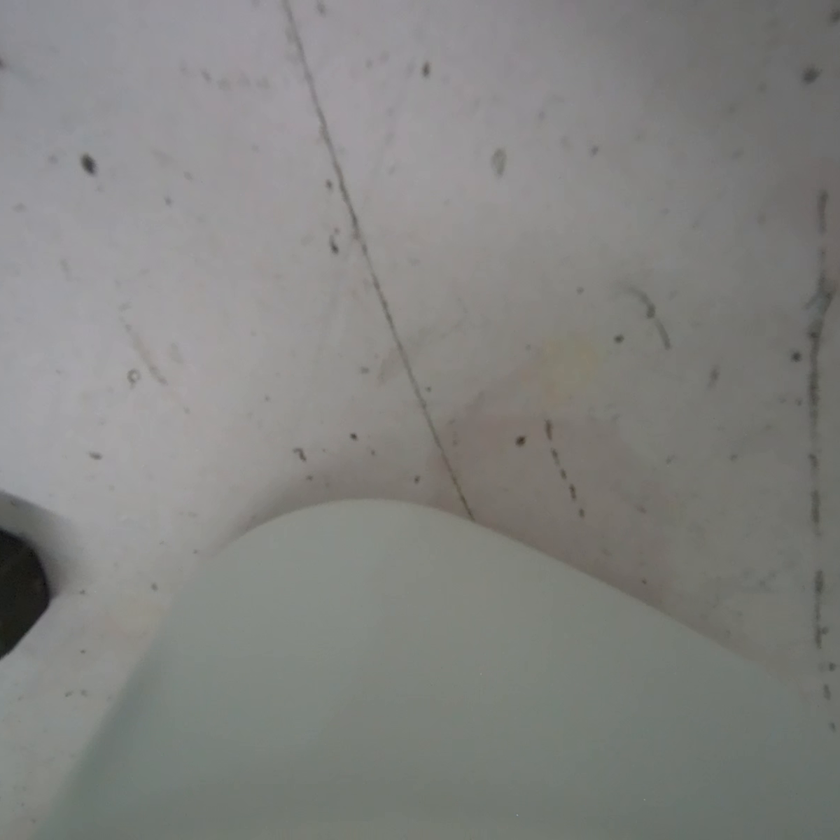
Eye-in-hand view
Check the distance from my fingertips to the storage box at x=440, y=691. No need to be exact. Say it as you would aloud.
Forty-two millimetres.
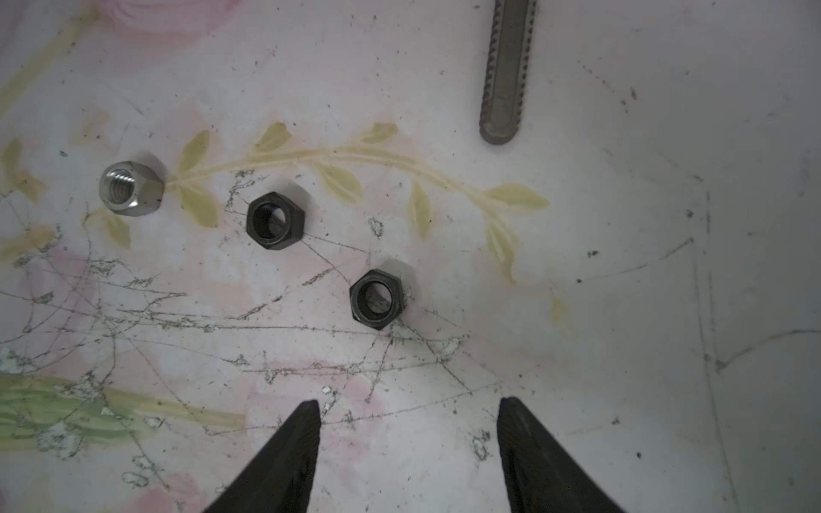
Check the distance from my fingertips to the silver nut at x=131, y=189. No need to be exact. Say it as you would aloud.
One hundred seventy-nine millimetres.
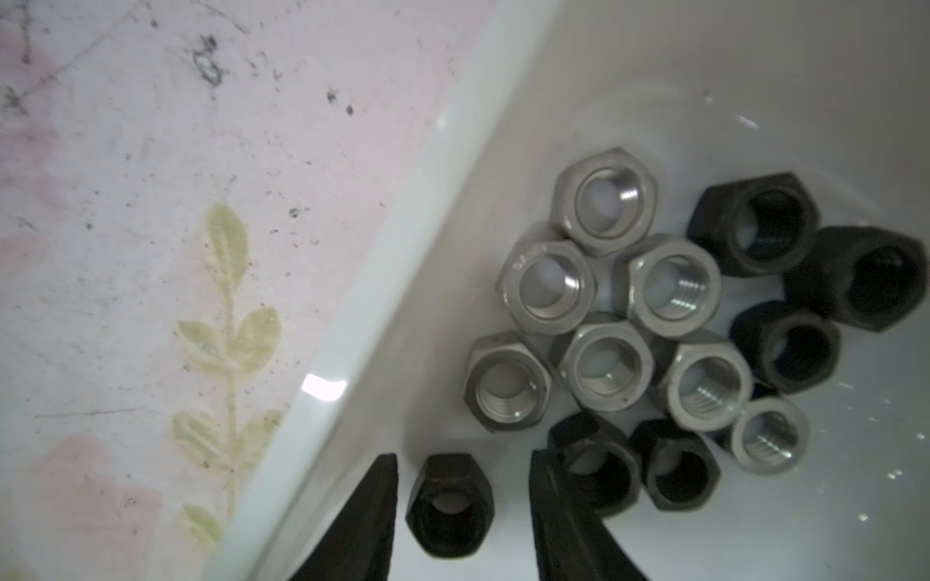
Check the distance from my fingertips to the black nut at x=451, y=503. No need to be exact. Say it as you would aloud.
Seventeen millimetres.
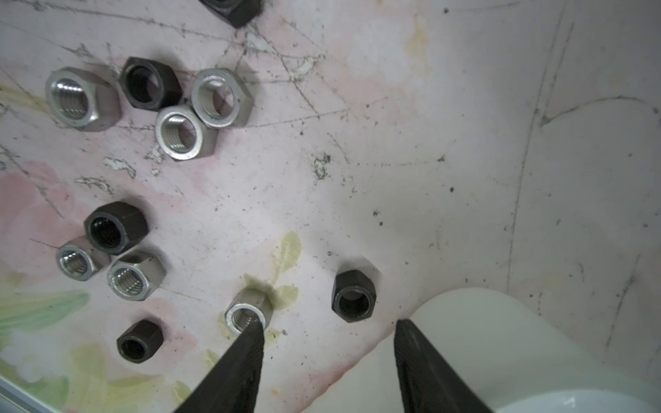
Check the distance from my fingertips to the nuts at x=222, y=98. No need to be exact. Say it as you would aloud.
One hundred fourteen millimetres.
